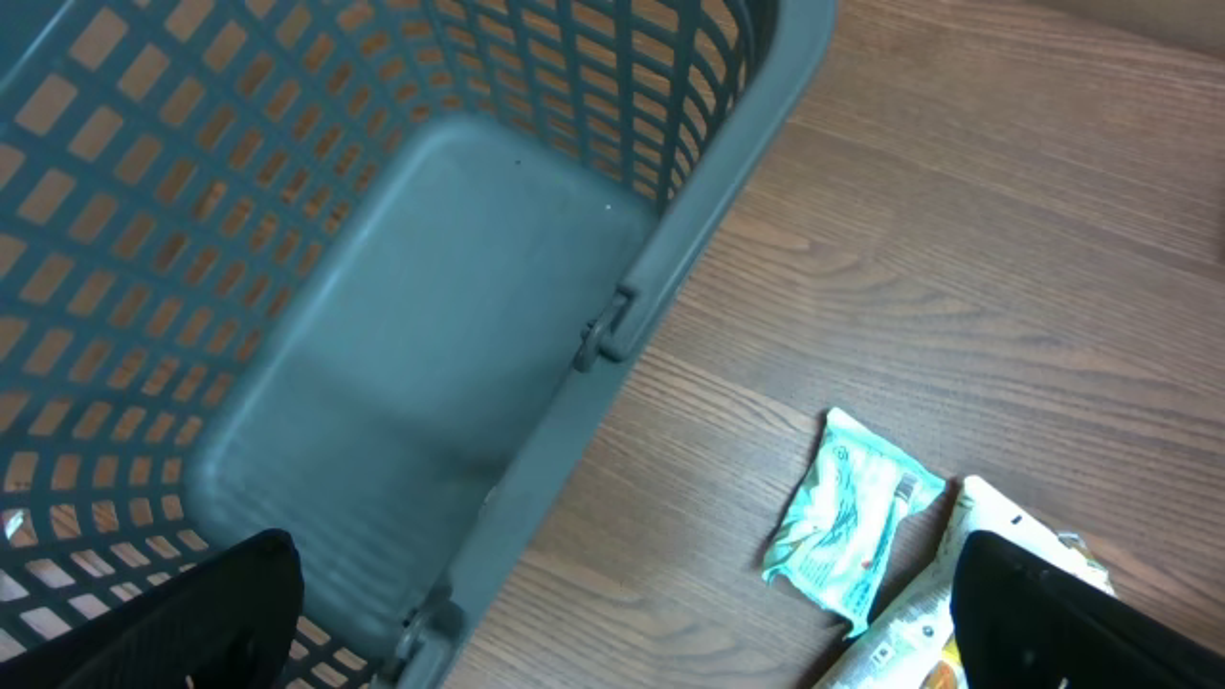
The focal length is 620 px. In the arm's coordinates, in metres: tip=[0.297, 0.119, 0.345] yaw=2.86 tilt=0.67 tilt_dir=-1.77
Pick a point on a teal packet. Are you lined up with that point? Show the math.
Teal packet: at (866, 487)
Going straight down, the gripper lands at: (644, 501)
Gap right in the image ≈ 0.144 m
Gap up in the image ≈ 0.011 m
Image right, in the arm's axes = (cos(yaw), sin(yaw)) = (cos(2.86), sin(2.86)) = (-0.961, 0.278)
Image up, in the arm's axes = (-sin(yaw), cos(yaw)) = (-0.278, -0.961)
Move = gap right × image right + gap up × image up = 0.144 × (-0.961, 0.278) + 0.011 × (-0.278, -0.961) = (-0.141, 0.029) m
Target = tip + move = (0.297, 0.119) + (-0.141, 0.029) = (0.156, 0.148) m
Distance to move = √((-0.141)² + 0.029²) = 0.144 m
Lined up (within 0.02 m)? 0.144 ≥ 0.02, so no
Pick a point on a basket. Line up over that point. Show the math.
Basket: at (364, 207)
Going straight down, the gripper lands at: (644, 501)
Gap right in the image ≈ -0.212 m
Gap up in the image ≈ 0.214 m
Image right, in the arm's axes = (cos(yaw), sin(yaw)) = (cos(2.86), sin(2.86)) = (-0.961, 0.278)
Image up, in the arm's axes = (-sin(yaw), cos(yaw)) = (-0.278, -0.961)
Move = gap right × image right + gap up × image up = -0.212 × (-0.961, 0.278) + 0.214 × (-0.278, -0.961) = (0.144, -0.265) m
Target = tip + move = (0.297, 0.119) + (0.144, -0.265) = (0.441, -0.146) m
Distance to move = √(0.144² + (-0.265)²) = 0.302 m
Lined up before the move (within 0.02 m)? 0.302 ≥ 0.02, so no
